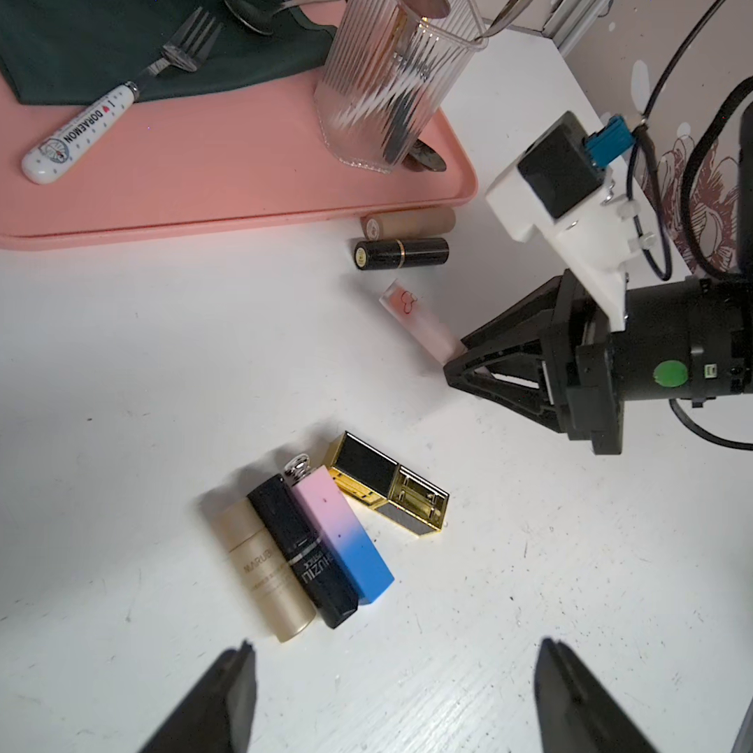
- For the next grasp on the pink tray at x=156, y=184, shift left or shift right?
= left
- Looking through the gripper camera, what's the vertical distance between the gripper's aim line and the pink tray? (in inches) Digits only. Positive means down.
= -2.7
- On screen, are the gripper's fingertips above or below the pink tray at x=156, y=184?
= below
